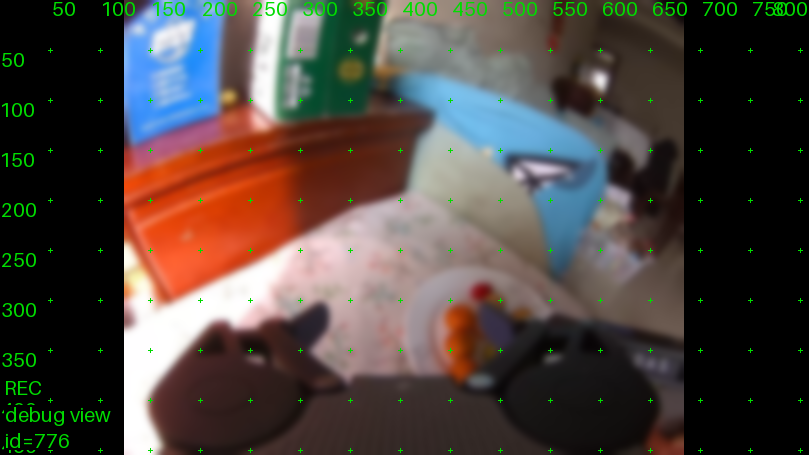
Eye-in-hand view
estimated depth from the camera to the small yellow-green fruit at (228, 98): 270 mm
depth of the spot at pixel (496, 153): 359 mm
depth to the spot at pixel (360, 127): 309 mm
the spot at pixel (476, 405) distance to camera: 49 mm
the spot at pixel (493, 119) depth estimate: 343 mm
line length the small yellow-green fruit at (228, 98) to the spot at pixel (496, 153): 408 mm
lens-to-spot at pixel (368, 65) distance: 247 mm
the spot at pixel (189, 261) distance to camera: 233 mm
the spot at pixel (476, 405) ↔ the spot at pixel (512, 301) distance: 306 mm
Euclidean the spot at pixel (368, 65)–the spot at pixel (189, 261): 310 mm
